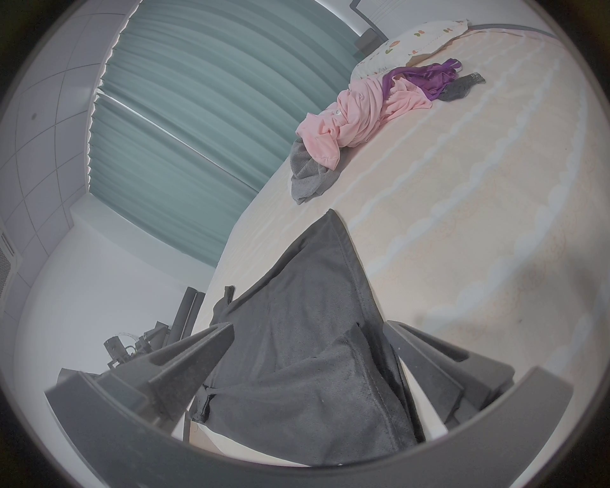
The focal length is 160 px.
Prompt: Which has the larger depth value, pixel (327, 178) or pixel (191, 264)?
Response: I'd go with pixel (191, 264).

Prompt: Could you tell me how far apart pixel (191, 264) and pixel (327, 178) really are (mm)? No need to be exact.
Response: Straight line: 2742 millimeters.

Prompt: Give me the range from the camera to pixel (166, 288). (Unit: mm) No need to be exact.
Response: That's 1878 millimeters.

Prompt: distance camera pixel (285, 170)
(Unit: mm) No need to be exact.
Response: Somewhere near 874 millimeters.

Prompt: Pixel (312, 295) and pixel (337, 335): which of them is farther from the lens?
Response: I'd go with pixel (312, 295).

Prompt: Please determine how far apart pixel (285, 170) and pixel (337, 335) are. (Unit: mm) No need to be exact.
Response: Close to 894 millimeters.

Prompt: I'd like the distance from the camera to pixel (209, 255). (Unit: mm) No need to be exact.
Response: Estimated at 2371 millimeters.

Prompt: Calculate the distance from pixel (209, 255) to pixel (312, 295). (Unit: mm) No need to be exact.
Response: 2639 millimeters or so.

